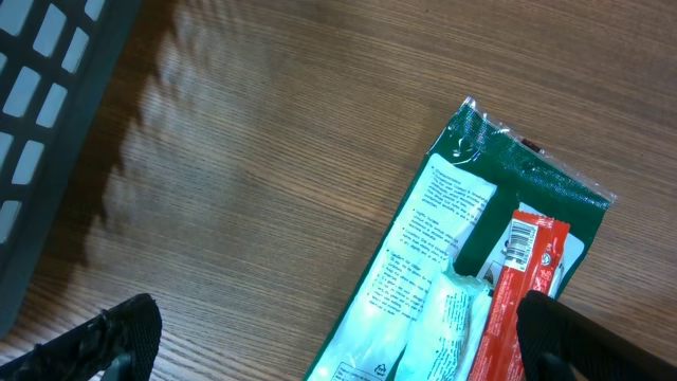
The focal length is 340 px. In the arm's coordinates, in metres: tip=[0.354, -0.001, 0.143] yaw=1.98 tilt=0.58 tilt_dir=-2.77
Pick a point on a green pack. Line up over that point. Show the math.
Green pack: pixel (488, 175)
Spot straight below the gripper: (332, 263)
Gap right in the picture ≈ 0.113 m
Gap up in the picture ≈ 0.064 m
Picture right, in the arm's axes = (cos(yaw), sin(yaw)) = (cos(1.98), sin(1.98)) = (-0.398, 0.917)
Picture up, in the arm's axes = (-sin(yaw), cos(yaw)) = (-0.917, -0.398)
Move = gap right · picture right + gap up · picture up = 0.113 · (-0.398, 0.917) + 0.064 · (-0.917, -0.398) = (-0.104, 0.078) m
New position = tip + move = (0.354, -0.001) + (-0.104, 0.078) = (0.250, 0.077) m
Length of the move = √((-0.104)² + 0.078²) = 0.130 m
Lined up before moving (within 0.02 m)? 0.130 ≥ 0.02, so no
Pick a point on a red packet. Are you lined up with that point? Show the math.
Red packet: pixel (540, 232)
Spot straight below the gripper: (332, 263)
Gap right in the picture ≈ 0.132 m
Gap up in the picture ≈ 0.023 m
Picture right, in the arm's axes = (cos(yaw), sin(yaw)) = (cos(1.98), sin(1.98)) = (-0.398, 0.917)
Picture up, in the arm's axes = (-sin(yaw), cos(yaw)) = (-0.917, -0.398)
Move = gap right · picture right + gap up · picture up = 0.132 · (-0.398, 0.917) + 0.023 · (-0.917, -0.398) = (-0.074, 0.112) m
New position = tip + move = (0.354, -0.001) + (-0.074, 0.112) = (0.280, 0.111) m
Length of the move = √((-0.074)² + 0.112²) = 0.134 m
Lined up (within 0.02 m)? 0.134 ≥ 0.02, so no
